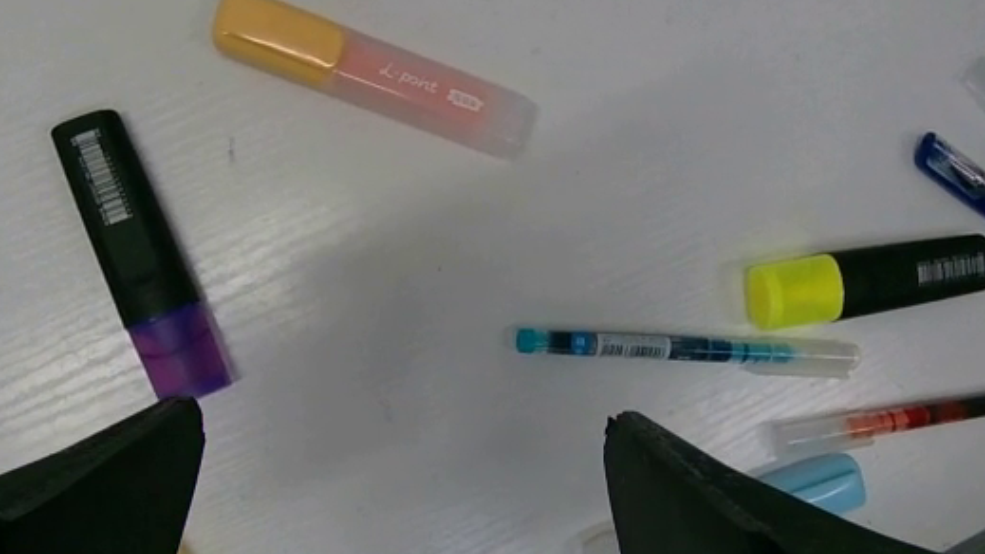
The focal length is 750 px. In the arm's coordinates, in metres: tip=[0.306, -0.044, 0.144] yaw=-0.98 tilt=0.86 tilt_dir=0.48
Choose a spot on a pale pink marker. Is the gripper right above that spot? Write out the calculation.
Pale pink marker: pixel (274, 36)
Going straight down, the gripper lands at: (368, 372)
Error right in the image ≈ -0.034 m
Error up in the image ≈ 0.117 m
Image right, in the arm's axes = (cos(yaw), sin(yaw)) = (cos(-0.98), sin(-0.98)) = (0.557, -0.830)
Image up, in the arm's axes = (-sin(yaw), cos(yaw)) = (0.830, 0.557)
Move = error right * image right + error up * image up = -0.034 * (0.557, -0.830) + 0.117 * (0.830, 0.557) = (0.078, 0.093) m
Target = tip + move = (0.306, -0.044) + (0.078, 0.093) = (0.384, 0.049) m
Length of the move = sqrt(0.078^2 + 0.093^2) = 0.121 m
Lined up (within 0.02 m)? 0.121 >= 0.02, so no
